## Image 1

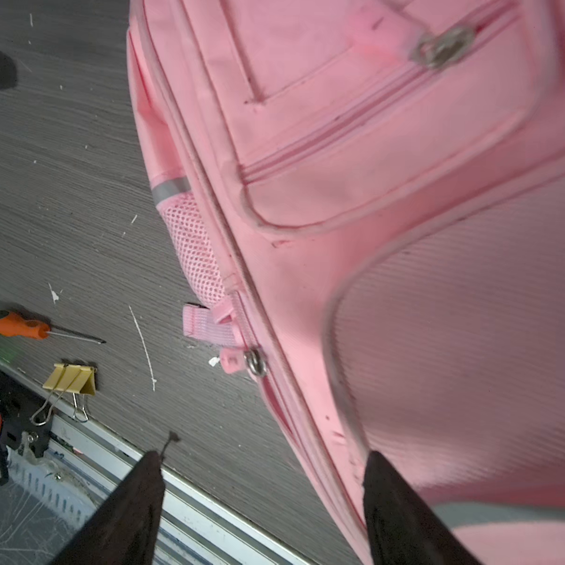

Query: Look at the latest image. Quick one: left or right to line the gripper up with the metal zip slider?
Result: right
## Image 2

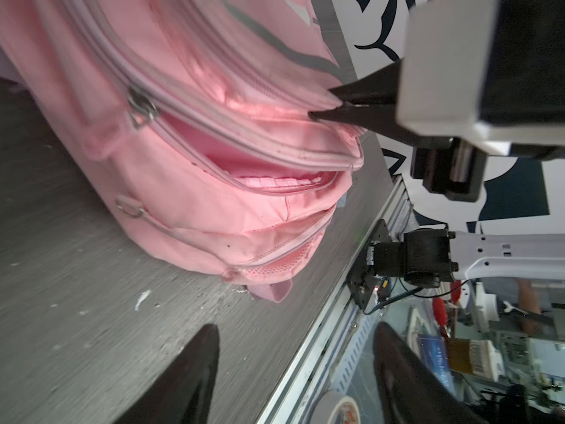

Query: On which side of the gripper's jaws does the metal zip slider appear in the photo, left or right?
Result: left
